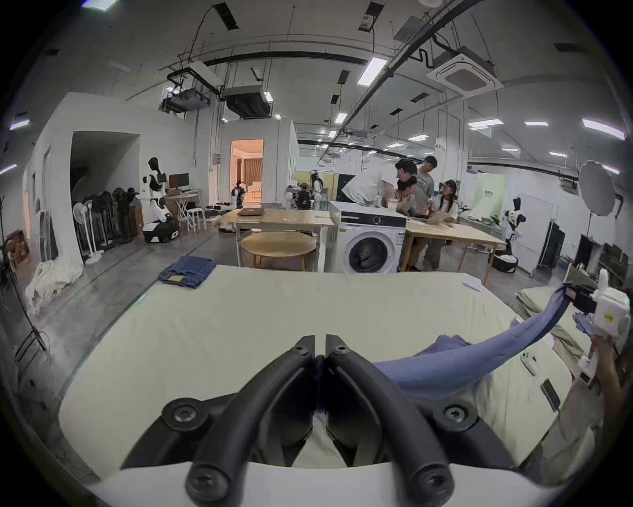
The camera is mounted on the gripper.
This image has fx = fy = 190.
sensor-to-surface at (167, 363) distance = 0.369m
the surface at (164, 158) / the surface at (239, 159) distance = 2.762m
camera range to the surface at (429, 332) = 0.596m
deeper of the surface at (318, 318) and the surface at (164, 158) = the surface at (164, 158)
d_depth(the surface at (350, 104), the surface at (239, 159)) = 0.892m
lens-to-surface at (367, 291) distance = 0.863m
